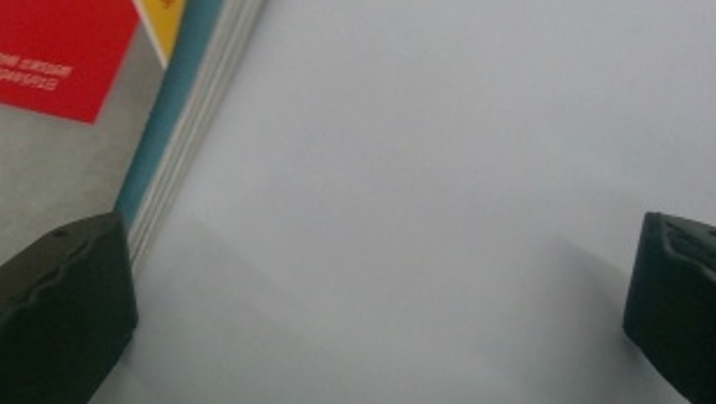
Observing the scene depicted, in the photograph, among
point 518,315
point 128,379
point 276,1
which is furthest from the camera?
point 276,1

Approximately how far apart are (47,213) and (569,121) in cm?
11.1

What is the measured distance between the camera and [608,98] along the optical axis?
0.121 meters

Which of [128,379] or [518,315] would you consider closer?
[128,379]

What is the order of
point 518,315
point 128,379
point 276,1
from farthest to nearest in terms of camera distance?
point 276,1, point 518,315, point 128,379

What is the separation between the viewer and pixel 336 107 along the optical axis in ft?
0.376

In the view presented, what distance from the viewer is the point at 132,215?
0.288ft

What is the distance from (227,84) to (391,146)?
0.133 ft

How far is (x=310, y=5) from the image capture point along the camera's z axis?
0.412ft

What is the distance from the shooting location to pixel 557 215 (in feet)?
0.354

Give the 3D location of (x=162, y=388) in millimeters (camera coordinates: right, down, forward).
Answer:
(-31, 30, 79)

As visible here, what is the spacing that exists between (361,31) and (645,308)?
0.085m

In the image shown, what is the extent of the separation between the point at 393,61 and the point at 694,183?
0.238 feet

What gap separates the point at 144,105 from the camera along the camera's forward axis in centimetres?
11.0

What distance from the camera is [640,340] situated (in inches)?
3.24

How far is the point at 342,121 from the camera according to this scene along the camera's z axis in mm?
113

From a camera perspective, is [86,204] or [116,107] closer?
[86,204]

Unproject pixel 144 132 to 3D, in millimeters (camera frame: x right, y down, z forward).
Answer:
(-46, -15, 107)

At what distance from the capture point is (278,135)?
11.1 centimetres

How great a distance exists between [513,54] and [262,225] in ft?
0.243

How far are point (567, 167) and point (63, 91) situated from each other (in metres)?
0.114

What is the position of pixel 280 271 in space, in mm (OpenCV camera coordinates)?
(-15, 14, 99)

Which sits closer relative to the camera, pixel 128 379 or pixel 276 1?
pixel 128 379
